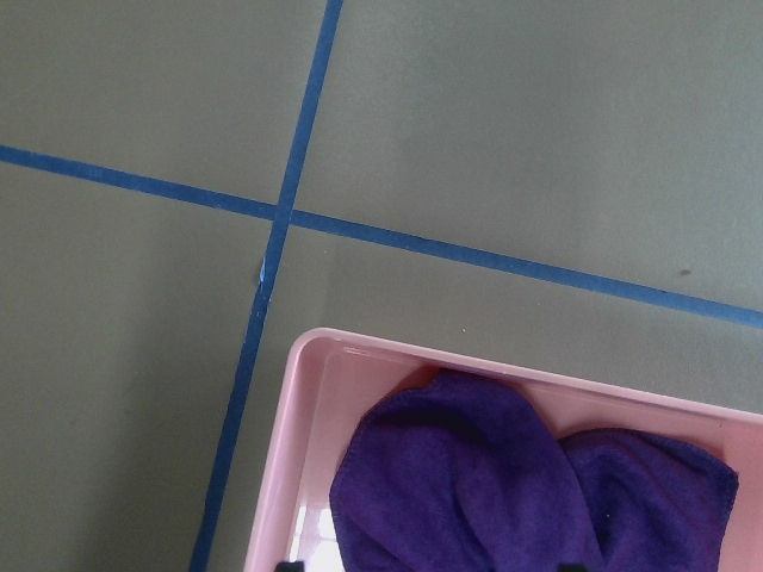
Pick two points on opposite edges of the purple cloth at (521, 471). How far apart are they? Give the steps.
True span ≈ 24.0 cm
Edges: (339, 471), (731, 471)
Span in pixels = 731 - 339 = 392 px
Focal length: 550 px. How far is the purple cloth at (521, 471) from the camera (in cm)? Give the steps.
Distance = focal length × true span / span in pixels = 550 × 24.0 / 392 = 33.7 cm
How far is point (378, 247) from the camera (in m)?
0.354
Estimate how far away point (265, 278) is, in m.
0.350
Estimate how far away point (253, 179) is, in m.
0.356
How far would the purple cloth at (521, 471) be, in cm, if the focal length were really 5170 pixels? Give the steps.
Distance = focal length × true span / span in pixels = 5170 × 24.0 / 392 = 316.5 cm
